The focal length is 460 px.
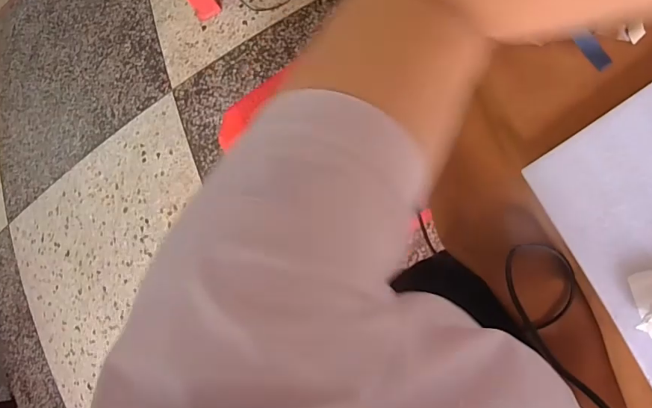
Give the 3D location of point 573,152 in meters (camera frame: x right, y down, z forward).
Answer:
(0.221, -0.043, 0.371)

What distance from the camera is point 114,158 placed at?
1383 millimetres

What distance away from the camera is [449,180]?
49.0 centimetres

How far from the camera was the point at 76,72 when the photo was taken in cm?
148.1

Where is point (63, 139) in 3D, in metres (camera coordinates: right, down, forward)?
(-0.963, -0.193, 1.460)

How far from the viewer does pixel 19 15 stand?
62.45 inches

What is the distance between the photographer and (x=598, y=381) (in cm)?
42.8

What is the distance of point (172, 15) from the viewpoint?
4.482 feet

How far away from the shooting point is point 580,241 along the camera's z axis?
36.1cm

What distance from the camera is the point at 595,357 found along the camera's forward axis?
43.8 centimetres

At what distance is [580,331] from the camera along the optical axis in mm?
453
